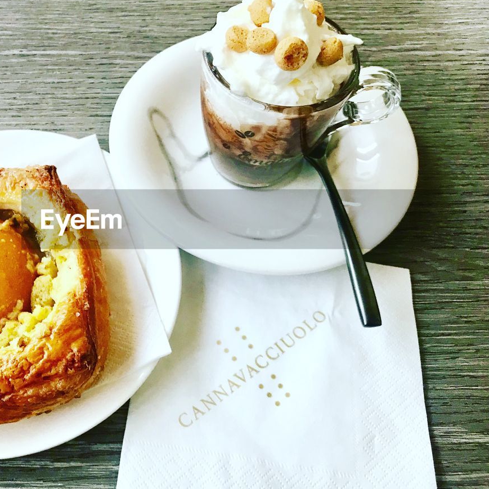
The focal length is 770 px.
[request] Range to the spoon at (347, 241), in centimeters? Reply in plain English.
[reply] I'd say 35.7 cm.
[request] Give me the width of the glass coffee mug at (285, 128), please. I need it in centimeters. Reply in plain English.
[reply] I'd put it at 9.3 cm.
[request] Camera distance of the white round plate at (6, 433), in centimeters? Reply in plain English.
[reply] 33.9 cm from the camera.
